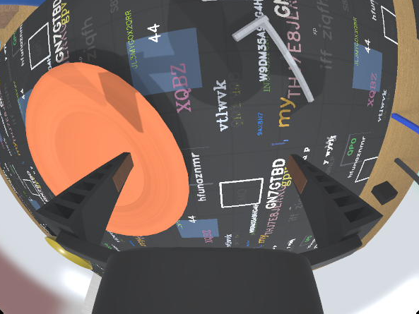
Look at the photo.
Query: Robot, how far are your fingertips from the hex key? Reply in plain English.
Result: The straight-line distance between the gripper tips and the hex key is 9.2 cm.
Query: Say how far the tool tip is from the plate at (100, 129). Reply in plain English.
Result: The Euclidean distance from the gripper fingertips to the plate at (100, 129) is 10.2 cm.
